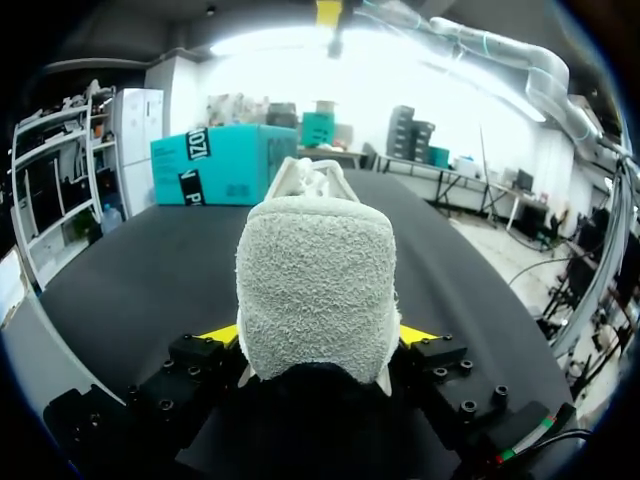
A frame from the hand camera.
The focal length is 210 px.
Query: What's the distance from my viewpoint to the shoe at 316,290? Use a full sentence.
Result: Relative to the camera, the shoe at 316,290 sits at a depth of 6 centimetres.
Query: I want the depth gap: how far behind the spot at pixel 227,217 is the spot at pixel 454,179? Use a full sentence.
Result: Subtracting the depth of the spot at pixel 227,217 from that of the spot at pixel 454,179 gives 256 centimetres.
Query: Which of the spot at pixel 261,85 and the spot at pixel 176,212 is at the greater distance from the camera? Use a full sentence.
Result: Between the spot at pixel 176,212 and the spot at pixel 261,85, the one that lies farther from the camera is the spot at pixel 261,85.
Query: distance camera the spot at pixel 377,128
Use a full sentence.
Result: Seen from the camera, the spot at pixel 377,128 lies at a depth of 264 centimetres.
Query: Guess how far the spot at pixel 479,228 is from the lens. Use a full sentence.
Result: Judging by eye, the spot at pixel 479,228 is 260 centimetres from the camera.
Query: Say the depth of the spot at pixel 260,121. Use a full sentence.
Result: The range from the camera to the spot at pixel 260,121 is 269 centimetres.
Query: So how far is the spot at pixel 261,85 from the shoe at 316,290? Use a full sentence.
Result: The vector from the spot at pixel 261,85 to the shoe at 316,290 has a length of 352 centimetres.
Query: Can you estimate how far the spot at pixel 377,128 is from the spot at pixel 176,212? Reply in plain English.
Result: Straight-line distance, the spot at pixel 176,212 to the spot at pixel 377,128: 301 centimetres.
